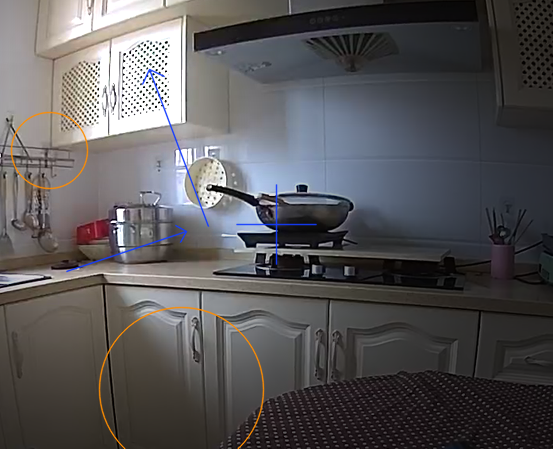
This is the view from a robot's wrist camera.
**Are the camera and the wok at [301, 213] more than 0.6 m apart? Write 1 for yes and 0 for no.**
1

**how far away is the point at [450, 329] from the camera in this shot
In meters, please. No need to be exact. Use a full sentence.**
From the viewpoint of this photo, the point at [450, 329] is 1.2 m away.

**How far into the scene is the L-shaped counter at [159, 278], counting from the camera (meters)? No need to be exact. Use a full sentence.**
The L-shaped counter at [159, 278] is at a depth of 1.5 m.

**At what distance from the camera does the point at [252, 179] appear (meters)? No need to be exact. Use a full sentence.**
In this image, the depth of the point at [252, 179] is roughly 2.0 m.

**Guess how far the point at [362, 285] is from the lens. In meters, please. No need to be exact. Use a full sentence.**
The image puts the point at [362, 285] at a depth of 1.3 m.

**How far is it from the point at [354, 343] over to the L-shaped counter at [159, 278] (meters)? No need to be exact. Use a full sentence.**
Taking depth into account, the point at [354, 343] and the L-shaped counter at [159, 278] are 0.6 m apart.

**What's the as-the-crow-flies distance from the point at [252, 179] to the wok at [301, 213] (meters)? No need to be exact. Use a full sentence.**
Between the point at [252, 179] and the wok at [301, 213], the distance is 0.5 m.

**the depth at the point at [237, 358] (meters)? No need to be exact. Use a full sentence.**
Seen from the camera, the point at [237, 358] lies at a depth of 1.4 m.

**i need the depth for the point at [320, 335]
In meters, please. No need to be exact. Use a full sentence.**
The range from the camera to the point at [320, 335] is 1.3 m.

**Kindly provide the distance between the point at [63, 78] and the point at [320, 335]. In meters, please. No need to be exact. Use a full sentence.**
Taking depth into account, the point at [63, 78] and the point at [320, 335] are 1.7 m apart.

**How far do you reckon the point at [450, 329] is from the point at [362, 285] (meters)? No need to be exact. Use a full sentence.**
In the real scene, the point at [450, 329] and the point at [362, 285] are separated by 0.3 m, point to point.

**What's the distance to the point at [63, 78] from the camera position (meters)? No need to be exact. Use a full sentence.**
Along the camera's viewing axis, the point at [63, 78] is 2.1 m out.

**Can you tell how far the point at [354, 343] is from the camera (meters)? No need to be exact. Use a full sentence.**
The point at [354, 343] has a depth from the camera of 1.3 m.

